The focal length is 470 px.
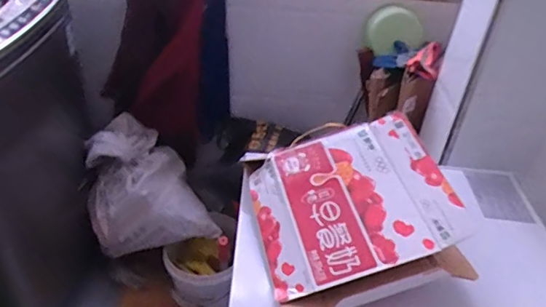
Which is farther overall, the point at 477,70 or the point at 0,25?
the point at 0,25

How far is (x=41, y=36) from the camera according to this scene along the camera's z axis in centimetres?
127.5

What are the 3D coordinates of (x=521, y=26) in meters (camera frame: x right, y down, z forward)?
(0.455, -0.232, 0.862)

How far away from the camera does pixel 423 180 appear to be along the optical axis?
2.365 ft

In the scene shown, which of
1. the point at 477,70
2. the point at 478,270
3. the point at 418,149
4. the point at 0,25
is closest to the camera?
the point at 478,270

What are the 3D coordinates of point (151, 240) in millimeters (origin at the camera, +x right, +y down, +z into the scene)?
(-374, 268, 1453)

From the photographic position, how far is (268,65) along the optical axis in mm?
1594

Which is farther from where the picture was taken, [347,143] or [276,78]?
[276,78]

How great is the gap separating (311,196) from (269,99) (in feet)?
3.10

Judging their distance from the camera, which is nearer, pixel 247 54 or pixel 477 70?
pixel 477 70

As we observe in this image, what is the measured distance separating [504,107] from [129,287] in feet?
4.20

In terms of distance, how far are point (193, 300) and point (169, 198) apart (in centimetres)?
36.2

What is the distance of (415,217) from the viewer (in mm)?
684

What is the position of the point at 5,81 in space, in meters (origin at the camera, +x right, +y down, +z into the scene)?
(-0.626, -0.168, 1.103)

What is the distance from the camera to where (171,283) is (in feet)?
5.02

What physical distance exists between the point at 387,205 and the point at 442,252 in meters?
0.11

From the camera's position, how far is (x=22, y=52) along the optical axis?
122.1 cm

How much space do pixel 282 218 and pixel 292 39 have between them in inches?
36.93

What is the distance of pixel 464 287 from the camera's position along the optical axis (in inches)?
25.01

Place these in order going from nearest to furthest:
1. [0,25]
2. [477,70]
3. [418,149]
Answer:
[418,149], [477,70], [0,25]

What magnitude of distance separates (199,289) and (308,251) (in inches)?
36.58

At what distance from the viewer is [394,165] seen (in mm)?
757

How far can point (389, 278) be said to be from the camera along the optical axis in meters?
0.62
